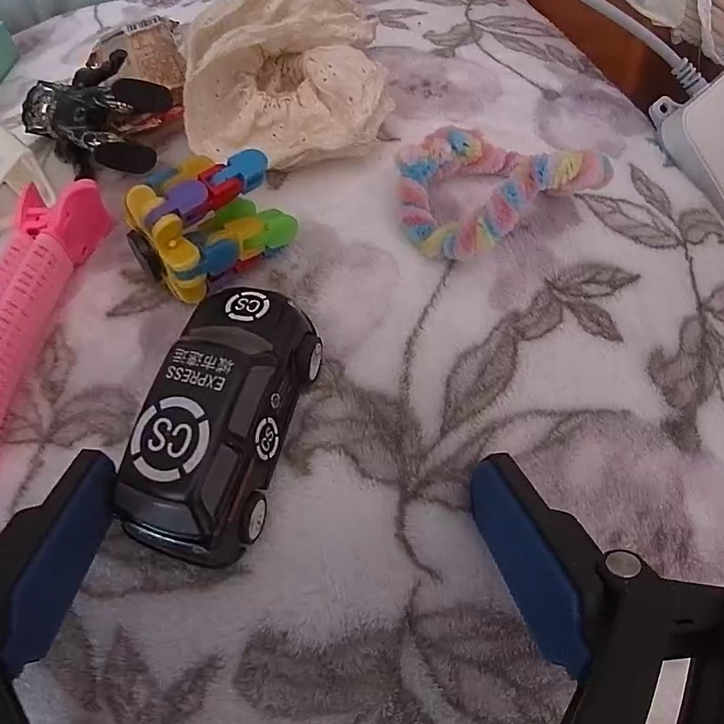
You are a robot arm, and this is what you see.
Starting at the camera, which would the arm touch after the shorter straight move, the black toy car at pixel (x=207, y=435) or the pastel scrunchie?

The black toy car

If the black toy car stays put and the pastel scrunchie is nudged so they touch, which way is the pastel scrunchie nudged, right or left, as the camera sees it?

Left

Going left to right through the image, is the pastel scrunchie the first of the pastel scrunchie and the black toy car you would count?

No

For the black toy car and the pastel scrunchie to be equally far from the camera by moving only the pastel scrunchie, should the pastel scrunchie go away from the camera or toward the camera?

Toward the camera

